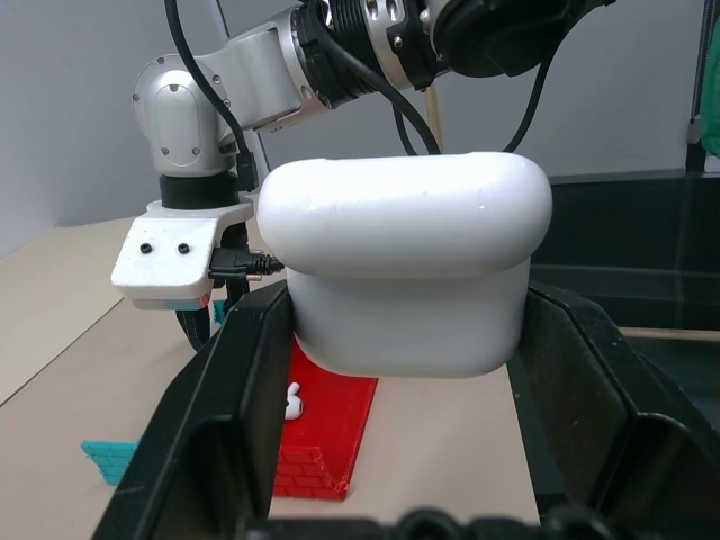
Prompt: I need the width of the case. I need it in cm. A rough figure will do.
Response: Maybe 5 cm.

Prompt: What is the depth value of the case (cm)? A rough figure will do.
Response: 8 cm from the camera.

